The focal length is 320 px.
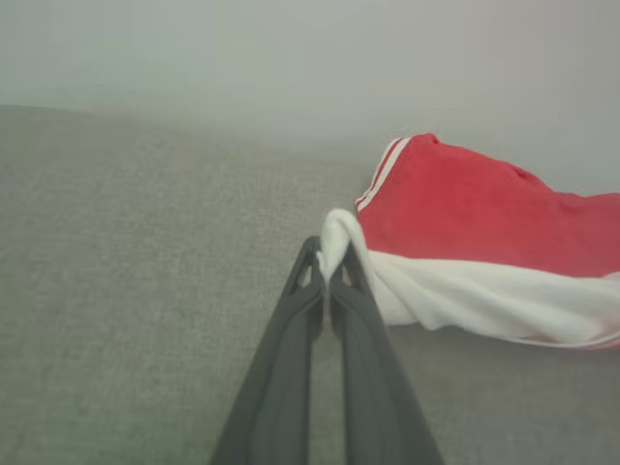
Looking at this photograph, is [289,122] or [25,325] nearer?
[25,325]

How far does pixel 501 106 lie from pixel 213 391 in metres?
0.446

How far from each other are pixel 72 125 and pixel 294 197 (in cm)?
19.1

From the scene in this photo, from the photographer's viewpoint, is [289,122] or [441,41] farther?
[289,122]

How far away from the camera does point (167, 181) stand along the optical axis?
23.4 centimetres

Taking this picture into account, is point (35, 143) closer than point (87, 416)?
No

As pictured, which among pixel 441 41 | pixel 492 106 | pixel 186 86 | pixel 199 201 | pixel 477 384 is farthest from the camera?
pixel 186 86

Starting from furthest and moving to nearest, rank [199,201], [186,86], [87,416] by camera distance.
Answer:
[186,86], [199,201], [87,416]

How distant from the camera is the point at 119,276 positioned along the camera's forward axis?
0.577 ft

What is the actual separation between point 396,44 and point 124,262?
0.358 m

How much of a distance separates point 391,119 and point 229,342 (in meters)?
0.371

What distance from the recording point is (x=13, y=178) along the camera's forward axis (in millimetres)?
212

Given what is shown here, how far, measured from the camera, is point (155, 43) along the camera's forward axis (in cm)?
40.7

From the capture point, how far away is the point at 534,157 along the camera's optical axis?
43.1 cm

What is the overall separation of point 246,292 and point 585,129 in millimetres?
491

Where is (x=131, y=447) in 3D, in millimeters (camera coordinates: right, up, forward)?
(-69, -84, 128)

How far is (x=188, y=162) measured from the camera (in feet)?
0.836

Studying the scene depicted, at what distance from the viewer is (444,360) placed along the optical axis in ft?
0.560

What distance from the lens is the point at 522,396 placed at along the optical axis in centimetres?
16.3

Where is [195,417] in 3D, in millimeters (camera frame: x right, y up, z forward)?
(-48, -78, 138)

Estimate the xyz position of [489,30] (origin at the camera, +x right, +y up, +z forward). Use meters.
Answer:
(0.201, 0.228, 0.327)

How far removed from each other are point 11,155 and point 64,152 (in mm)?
32

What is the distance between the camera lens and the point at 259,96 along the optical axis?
436 millimetres
